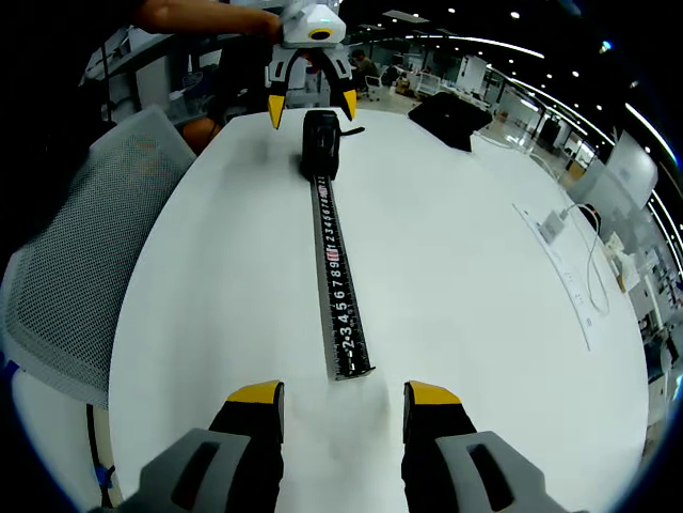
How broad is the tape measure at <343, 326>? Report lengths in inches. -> 1 inch
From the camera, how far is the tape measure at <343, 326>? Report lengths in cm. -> 16 centimetres
